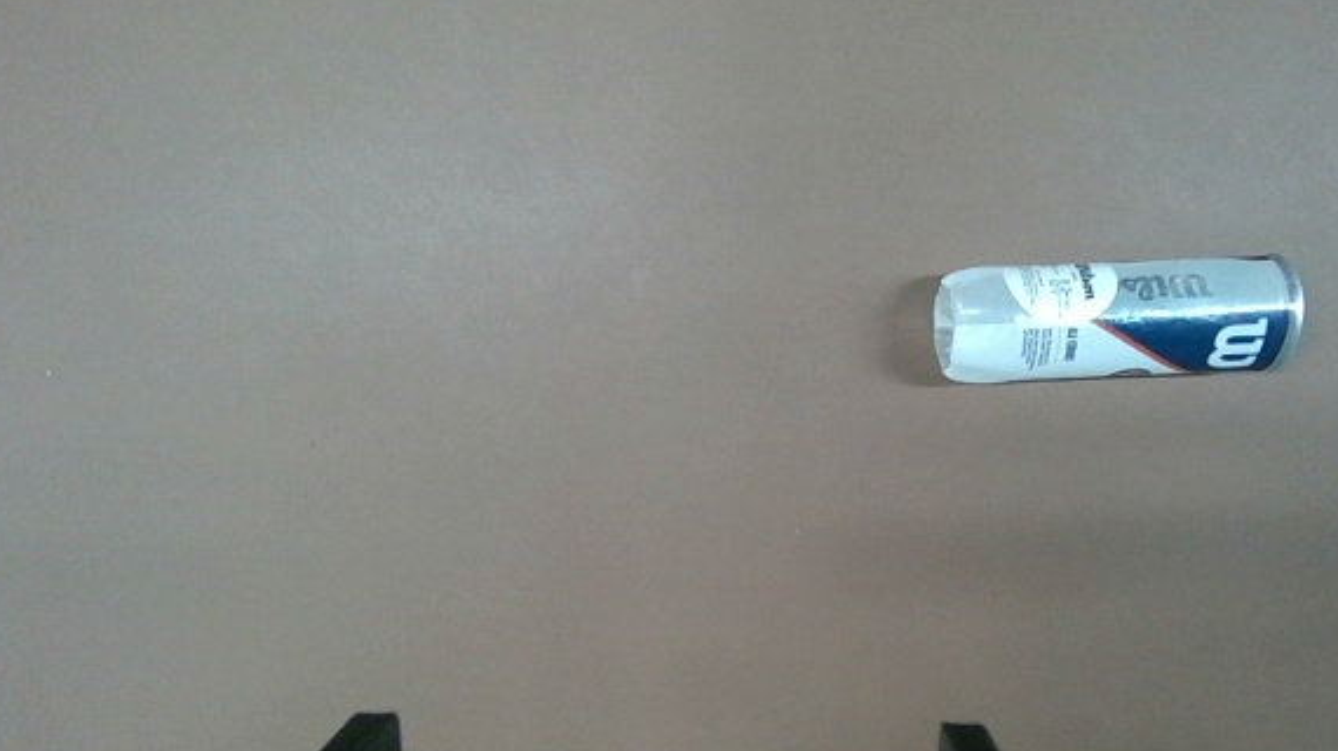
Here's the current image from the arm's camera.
A gripper closing on the can needs an opening of about 7.1 centimeters.
The true length of the can, not its pixel size, is 22.2 centimeters.
The can has a depth from the camera of 55.6 centimeters.
